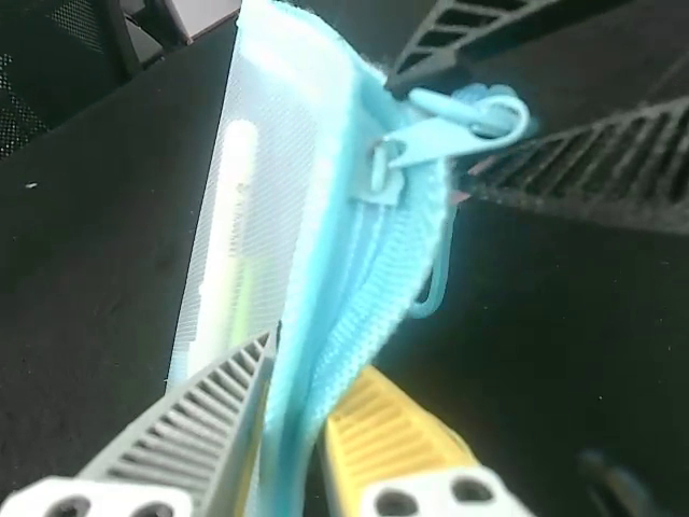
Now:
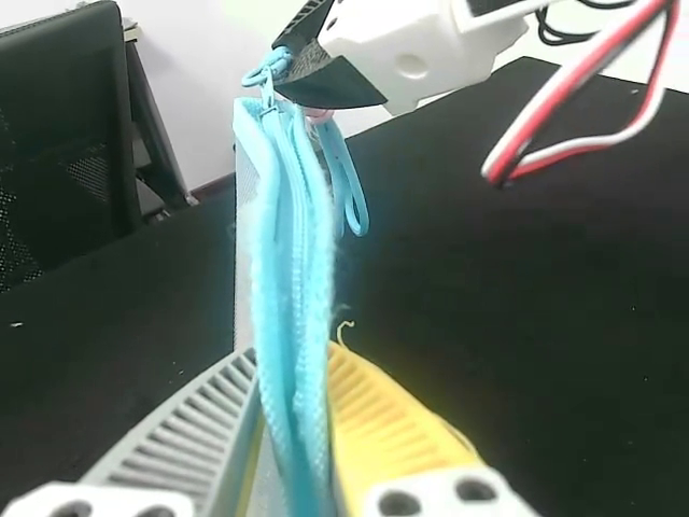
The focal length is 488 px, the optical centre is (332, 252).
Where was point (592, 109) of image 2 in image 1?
out of view
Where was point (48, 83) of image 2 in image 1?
out of view
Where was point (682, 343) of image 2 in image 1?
out of view
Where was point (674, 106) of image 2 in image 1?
out of view
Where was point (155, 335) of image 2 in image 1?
[170, 187]
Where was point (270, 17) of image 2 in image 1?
out of view
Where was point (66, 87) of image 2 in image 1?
out of view
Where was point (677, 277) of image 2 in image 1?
out of view
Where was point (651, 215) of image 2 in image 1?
out of view
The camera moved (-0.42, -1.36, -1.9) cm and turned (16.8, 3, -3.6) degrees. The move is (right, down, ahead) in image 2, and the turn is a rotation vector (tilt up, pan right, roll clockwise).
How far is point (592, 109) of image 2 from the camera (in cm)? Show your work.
Same point in image 1: out of view, so can't triangulate
Estimated depth ≈ 53.8 cm
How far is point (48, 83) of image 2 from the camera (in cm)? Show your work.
Same point in image 1: out of view, so can't triangulate
Estimated depth ≈ 58.7 cm
